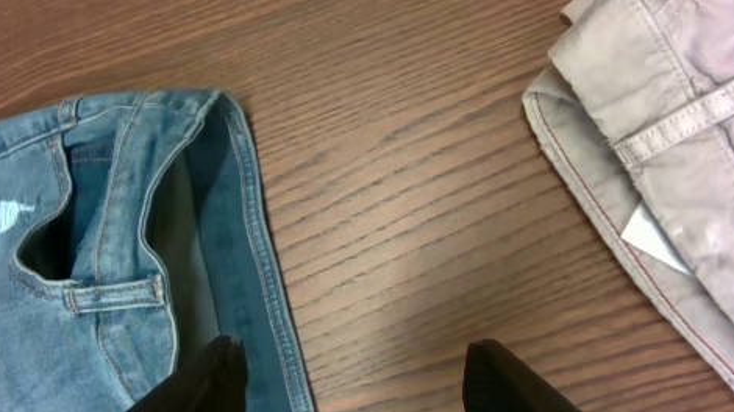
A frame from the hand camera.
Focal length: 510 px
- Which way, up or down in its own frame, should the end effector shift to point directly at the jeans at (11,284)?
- Down.
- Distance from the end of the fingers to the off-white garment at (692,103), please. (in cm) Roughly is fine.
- Roughly 18 centimeters.
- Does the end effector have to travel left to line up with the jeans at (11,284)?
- yes
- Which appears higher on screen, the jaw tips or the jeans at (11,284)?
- The jeans at (11,284).
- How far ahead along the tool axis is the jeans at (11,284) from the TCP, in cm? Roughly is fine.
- Approx. 15 centimeters.
